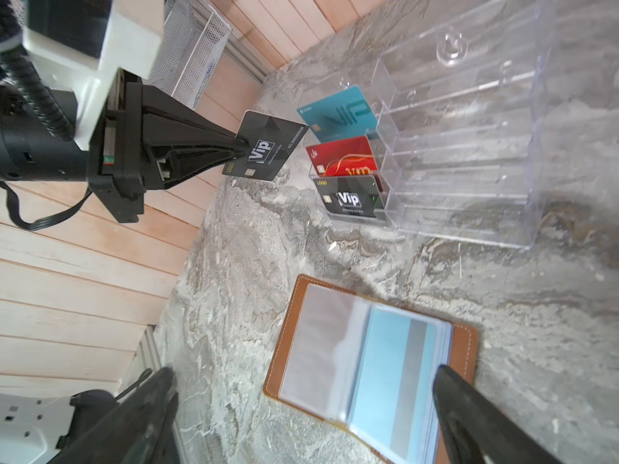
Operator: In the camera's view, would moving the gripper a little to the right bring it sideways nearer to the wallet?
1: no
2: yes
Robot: 2
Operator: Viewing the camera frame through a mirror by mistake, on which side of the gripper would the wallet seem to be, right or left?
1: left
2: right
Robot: 1
